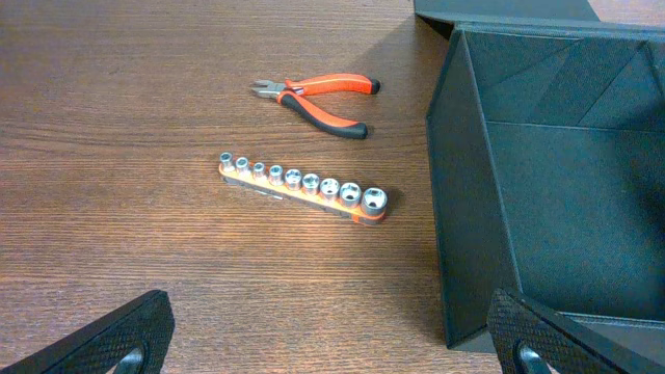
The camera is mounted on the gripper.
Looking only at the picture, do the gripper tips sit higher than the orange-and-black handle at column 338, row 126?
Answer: No.
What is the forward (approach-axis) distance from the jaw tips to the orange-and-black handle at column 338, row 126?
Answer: Around 0.188 meters.
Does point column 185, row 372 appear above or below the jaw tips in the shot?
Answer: Below.
